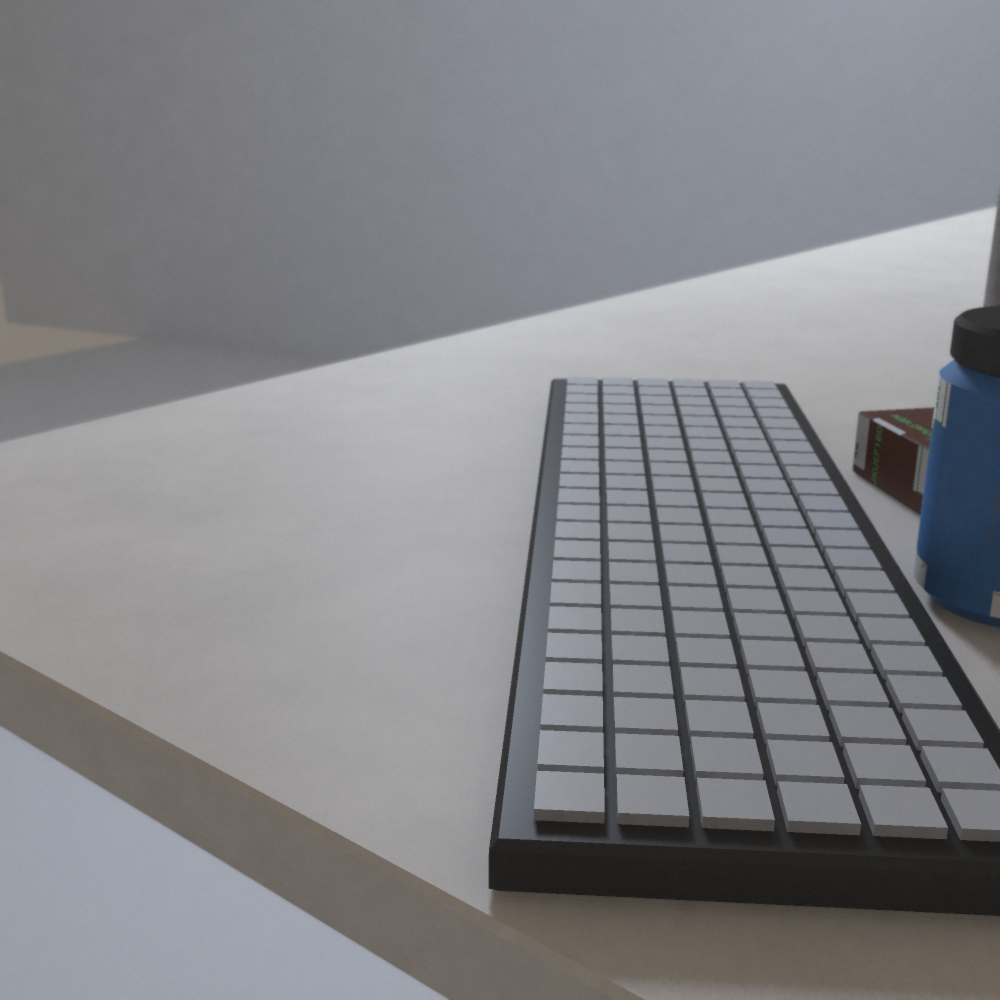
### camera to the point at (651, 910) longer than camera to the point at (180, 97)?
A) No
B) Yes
A)

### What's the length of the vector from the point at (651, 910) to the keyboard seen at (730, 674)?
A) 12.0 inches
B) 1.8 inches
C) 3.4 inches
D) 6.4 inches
C)

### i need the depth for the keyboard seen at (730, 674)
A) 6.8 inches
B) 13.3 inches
B)

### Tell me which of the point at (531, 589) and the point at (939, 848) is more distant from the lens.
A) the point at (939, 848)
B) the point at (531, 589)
B)

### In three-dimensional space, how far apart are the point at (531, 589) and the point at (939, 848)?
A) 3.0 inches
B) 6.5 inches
B)

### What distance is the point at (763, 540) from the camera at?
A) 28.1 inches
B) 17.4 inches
B)

